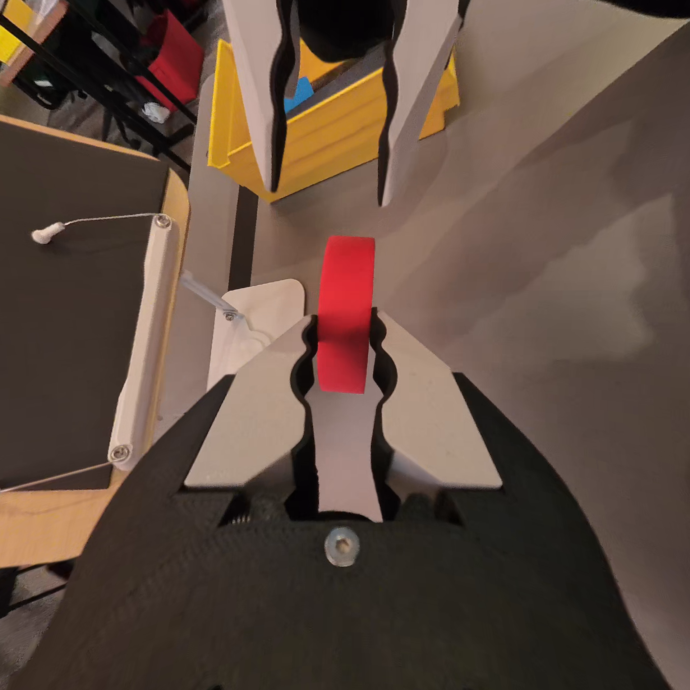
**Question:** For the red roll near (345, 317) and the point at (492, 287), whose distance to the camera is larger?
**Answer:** The point at (492, 287) is deeper.

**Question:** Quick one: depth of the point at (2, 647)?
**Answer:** 182.0 centimeters, roughly.

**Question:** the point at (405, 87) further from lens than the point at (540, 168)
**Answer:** No

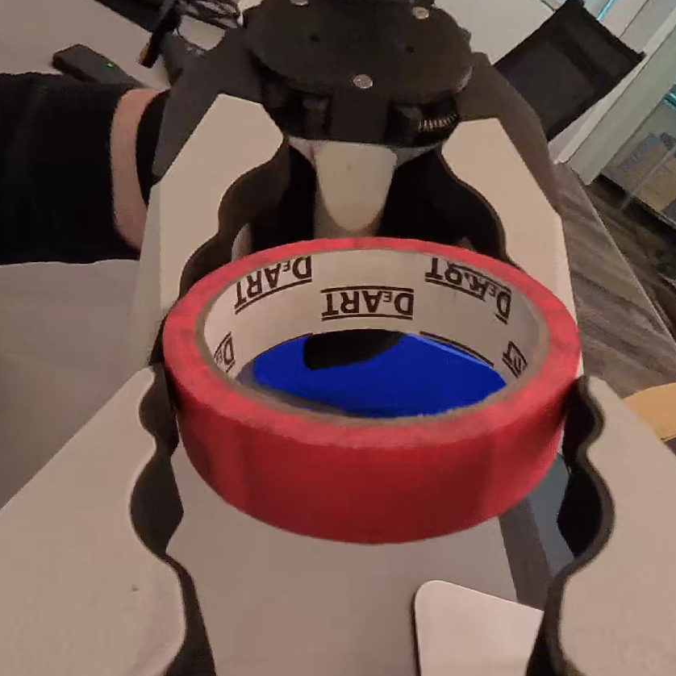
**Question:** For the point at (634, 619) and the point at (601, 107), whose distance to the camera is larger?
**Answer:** The point at (601, 107) is deeper.

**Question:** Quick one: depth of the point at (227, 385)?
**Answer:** 12.8 centimeters, roughly.

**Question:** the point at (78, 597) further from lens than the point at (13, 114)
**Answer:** No

